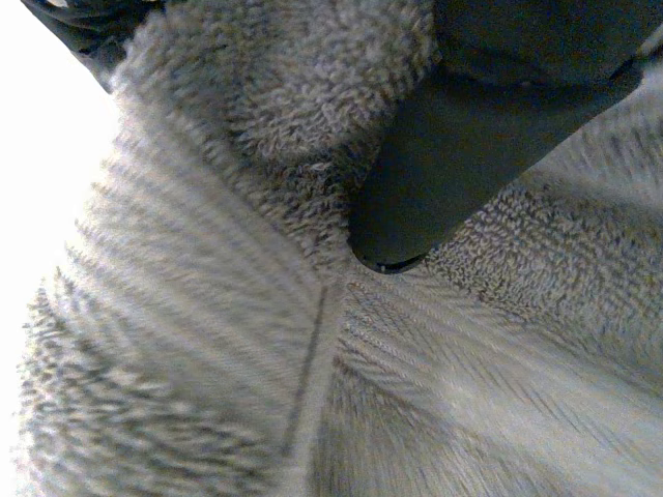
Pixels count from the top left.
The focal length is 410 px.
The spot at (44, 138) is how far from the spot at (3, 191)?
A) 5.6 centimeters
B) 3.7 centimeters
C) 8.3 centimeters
C)
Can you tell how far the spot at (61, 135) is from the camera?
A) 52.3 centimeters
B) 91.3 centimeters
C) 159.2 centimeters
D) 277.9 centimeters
A)
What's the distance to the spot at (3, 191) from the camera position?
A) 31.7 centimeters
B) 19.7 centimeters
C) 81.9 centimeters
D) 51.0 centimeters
D)
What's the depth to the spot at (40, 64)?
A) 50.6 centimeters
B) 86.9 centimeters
A)
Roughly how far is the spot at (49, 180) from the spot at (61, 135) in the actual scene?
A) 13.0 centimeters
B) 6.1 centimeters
B)
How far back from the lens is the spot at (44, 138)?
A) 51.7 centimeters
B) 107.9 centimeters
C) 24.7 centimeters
A)
